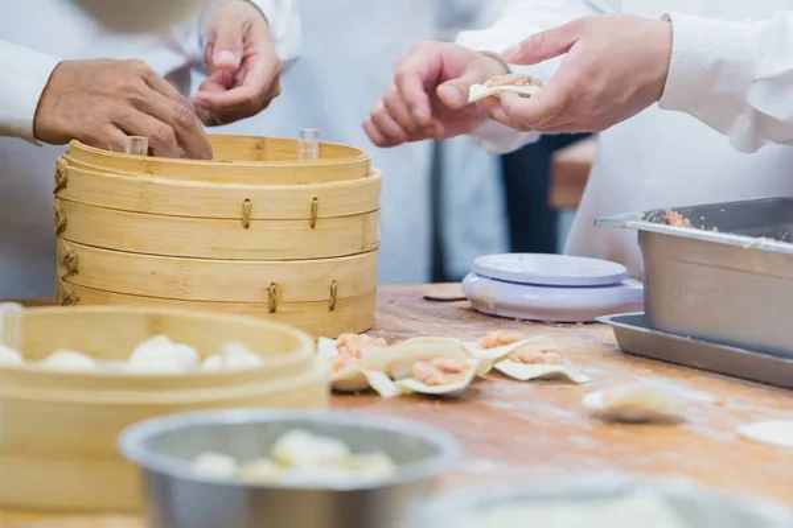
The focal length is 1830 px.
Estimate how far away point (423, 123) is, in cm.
176.5
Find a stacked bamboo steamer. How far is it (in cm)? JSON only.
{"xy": [224, 231], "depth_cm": 146.8}
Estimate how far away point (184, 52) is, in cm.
199.6
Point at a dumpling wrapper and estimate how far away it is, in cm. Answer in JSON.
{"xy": [415, 354], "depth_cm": 137.4}
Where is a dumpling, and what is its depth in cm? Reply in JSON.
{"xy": [528, 358], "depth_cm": 143.7}
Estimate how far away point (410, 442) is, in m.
1.06
